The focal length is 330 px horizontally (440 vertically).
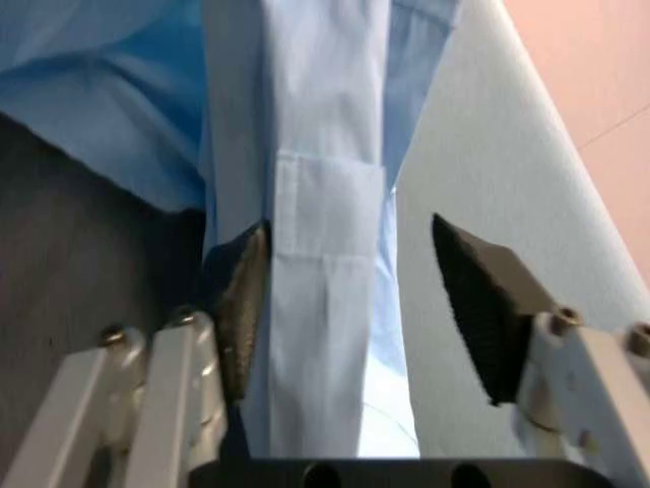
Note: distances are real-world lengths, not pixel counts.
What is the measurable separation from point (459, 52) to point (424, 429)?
43.8 centimetres

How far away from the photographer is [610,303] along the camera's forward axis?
39.9 centimetres

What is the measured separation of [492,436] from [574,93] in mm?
442

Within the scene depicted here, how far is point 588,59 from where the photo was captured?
53.8 centimetres

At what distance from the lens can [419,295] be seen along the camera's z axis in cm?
50.4

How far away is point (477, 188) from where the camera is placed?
47.9 cm

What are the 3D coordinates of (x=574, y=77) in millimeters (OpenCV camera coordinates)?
(422, -212, 547)

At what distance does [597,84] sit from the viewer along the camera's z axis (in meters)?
0.529

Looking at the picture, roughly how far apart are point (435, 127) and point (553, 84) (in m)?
0.235

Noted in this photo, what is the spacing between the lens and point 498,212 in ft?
1.517

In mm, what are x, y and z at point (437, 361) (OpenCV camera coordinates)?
(169, 127, 484)

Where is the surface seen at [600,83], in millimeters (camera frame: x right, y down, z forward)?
(450, -197, 528)

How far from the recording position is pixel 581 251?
16.50 inches

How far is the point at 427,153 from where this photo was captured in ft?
1.702

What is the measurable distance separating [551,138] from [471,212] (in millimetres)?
130

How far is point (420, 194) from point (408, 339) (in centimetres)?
16.9

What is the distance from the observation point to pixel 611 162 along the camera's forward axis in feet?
1.677

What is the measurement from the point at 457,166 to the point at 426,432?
30.1 centimetres
